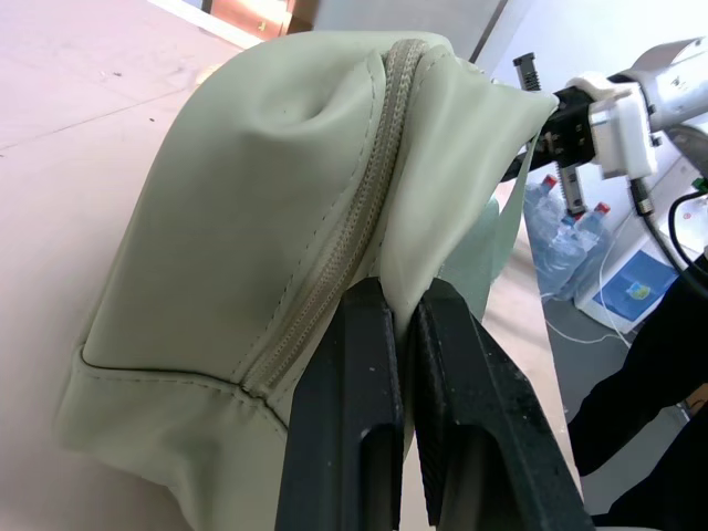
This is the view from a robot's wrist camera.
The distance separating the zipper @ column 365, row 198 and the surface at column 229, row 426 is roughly 6.9 cm.
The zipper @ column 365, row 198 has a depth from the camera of 9.6 cm.
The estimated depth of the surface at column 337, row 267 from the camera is 9.9 cm.
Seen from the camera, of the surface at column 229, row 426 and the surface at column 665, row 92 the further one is the surface at column 665, row 92.
